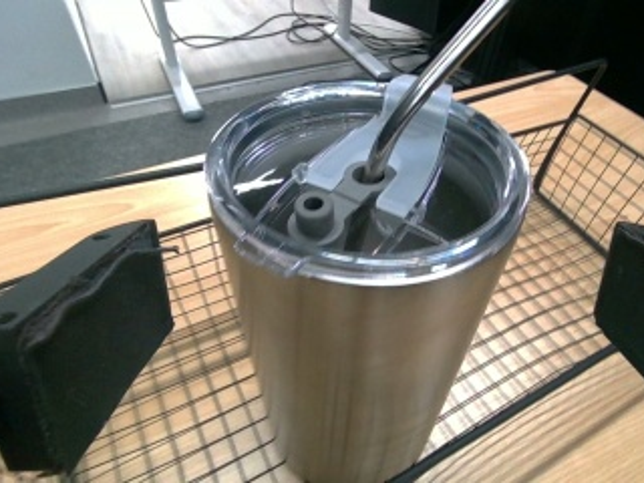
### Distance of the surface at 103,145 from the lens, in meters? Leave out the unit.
1.352

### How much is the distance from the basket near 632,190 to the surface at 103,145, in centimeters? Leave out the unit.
137.6

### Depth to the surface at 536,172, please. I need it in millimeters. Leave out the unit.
358

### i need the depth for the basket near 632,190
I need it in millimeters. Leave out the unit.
357

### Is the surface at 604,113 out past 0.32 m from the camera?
Yes.

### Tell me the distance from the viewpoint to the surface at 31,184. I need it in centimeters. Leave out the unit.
125.4

